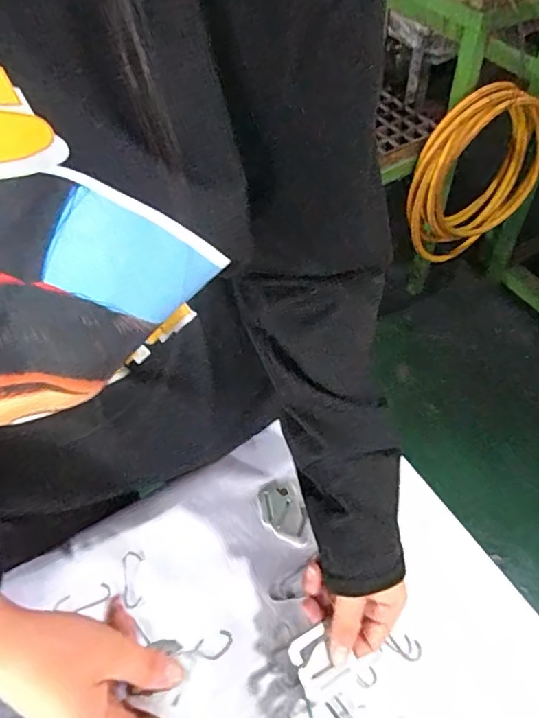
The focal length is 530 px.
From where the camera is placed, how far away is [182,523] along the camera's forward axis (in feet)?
1.612

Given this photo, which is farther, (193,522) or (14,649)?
(193,522)

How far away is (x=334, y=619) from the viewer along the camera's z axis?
36.8cm

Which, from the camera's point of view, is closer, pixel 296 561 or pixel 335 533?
pixel 335 533

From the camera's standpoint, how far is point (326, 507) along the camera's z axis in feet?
1.228

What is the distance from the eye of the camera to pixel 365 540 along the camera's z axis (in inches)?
14.24

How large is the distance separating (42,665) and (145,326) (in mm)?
212

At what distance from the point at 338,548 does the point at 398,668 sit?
13.1cm

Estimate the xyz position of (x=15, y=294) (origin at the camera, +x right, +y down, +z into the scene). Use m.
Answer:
(-0.089, -0.023, 0.191)

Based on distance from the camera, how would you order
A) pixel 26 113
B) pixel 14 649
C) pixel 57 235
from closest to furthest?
pixel 26 113 → pixel 57 235 → pixel 14 649

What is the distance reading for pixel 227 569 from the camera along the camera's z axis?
469mm

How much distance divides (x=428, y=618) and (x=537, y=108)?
3.320 ft

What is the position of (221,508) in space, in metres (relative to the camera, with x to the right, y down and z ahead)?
(-0.043, 0.136, 0.496)

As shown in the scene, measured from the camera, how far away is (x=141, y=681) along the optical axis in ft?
1.030

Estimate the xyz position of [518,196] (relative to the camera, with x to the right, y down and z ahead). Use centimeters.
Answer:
(57.9, -37.7, 117.5)

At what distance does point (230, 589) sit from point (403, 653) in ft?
0.483

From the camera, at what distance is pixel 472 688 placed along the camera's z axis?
408 mm

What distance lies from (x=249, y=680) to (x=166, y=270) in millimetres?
364

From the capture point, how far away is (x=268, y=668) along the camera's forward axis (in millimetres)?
424

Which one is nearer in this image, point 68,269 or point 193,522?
point 68,269

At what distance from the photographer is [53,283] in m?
0.187

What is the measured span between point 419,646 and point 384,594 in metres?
0.095

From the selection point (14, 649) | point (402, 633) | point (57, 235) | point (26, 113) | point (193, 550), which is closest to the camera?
point (26, 113)
